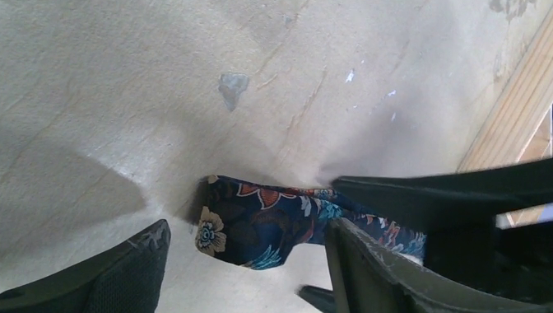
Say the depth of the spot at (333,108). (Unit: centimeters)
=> 21.5 centimeters.
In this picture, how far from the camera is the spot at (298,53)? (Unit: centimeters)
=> 17.9 centimeters.
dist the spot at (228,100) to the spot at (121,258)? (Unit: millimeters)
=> 86 millimeters.
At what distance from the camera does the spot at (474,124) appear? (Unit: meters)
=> 0.392 meters.
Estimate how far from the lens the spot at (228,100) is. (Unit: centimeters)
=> 16.2 centimeters.
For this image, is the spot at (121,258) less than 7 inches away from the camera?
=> Yes.
